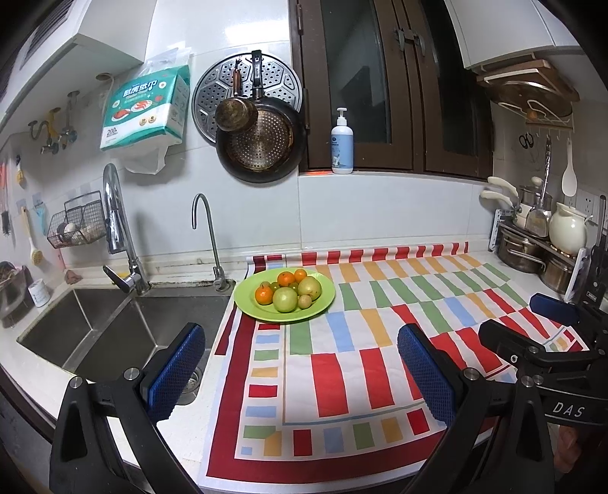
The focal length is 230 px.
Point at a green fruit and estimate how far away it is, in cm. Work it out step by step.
Location: (285, 297)
Endpoints: (272, 299), (297, 299)
Size in the image = 297 - 272 = 25 px
Actual size ≈ 4.8 cm
Distance = focal length × actual size / size in the image = 230 × 4.8 / 25 = 44.2 cm
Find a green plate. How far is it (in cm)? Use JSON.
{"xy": [246, 290], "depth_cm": 50.9}
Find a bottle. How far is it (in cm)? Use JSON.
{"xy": [342, 143], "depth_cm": 54.9}
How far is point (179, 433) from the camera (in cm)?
21.0
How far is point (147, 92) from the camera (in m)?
0.37
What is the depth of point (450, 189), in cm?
60.0
